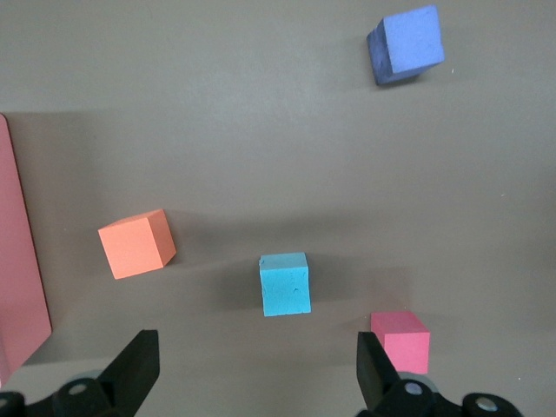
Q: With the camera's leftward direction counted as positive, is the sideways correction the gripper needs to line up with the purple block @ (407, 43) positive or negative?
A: negative
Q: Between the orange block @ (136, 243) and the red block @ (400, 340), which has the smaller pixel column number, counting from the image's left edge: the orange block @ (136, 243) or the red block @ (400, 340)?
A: the orange block
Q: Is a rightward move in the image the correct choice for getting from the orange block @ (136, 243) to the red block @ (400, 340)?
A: yes
